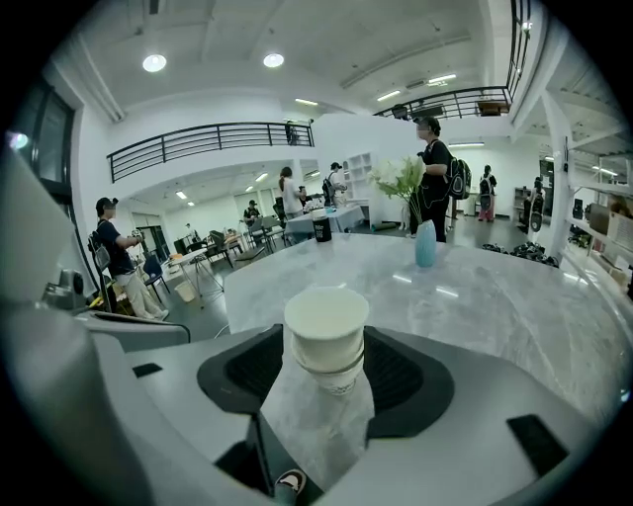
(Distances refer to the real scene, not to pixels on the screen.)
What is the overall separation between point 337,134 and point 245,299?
4.814 meters

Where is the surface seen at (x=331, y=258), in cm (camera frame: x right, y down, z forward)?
(4.3, 1.4, 53.2)

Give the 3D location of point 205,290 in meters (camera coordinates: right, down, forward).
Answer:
(-1.997, 0.619, 2.193)

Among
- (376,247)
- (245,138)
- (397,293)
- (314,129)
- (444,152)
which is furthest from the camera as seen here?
(314,129)

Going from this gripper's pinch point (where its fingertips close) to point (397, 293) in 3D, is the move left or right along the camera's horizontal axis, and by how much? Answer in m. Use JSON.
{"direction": "right", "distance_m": 0.175}

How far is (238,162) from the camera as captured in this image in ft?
10.686

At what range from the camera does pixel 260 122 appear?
3.318m

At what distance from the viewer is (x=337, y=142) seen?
3668mm

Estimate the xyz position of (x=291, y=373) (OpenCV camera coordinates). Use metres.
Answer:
(-0.041, 0.170, 0.179)

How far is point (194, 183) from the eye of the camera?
10.652 feet

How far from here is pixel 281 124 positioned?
3668 mm

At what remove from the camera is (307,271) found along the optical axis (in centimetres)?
47.4

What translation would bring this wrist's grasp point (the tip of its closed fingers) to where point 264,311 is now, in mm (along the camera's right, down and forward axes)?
(-120, 78, 212)

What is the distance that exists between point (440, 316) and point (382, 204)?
3.733 m

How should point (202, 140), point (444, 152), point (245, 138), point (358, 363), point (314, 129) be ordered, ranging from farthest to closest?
point (314, 129) > point (245, 138) > point (202, 140) > point (444, 152) > point (358, 363)

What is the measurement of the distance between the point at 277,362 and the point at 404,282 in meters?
0.334

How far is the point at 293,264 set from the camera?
54.6cm

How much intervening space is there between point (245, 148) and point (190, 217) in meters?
3.147

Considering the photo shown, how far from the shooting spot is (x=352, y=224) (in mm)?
1662

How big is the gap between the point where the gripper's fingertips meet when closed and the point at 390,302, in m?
0.230

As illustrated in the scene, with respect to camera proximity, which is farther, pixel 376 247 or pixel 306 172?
pixel 306 172

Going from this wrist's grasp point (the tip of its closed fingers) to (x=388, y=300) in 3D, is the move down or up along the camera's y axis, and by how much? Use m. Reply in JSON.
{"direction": "down", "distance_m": 0.042}

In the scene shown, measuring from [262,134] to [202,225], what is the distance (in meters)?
3.645

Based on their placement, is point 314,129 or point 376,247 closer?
point 376,247

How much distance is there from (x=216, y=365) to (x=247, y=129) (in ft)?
16.506

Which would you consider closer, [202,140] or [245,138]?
[202,140]

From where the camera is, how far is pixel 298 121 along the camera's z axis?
13.259ft
